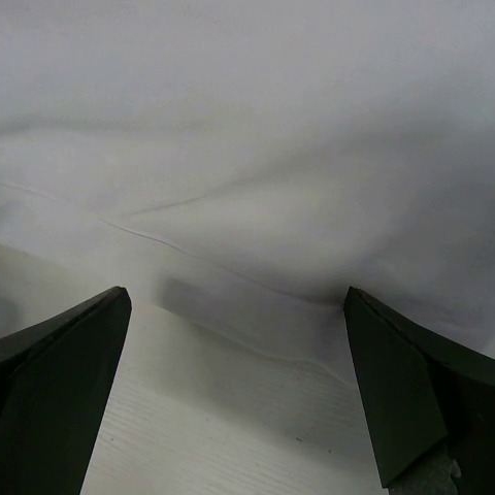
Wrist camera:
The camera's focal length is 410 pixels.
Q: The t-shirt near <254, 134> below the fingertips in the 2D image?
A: No.
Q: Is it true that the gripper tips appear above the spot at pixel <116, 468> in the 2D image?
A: Yes.
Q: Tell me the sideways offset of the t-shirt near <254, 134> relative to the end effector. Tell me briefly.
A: 0.6 centimeters right, roughly.
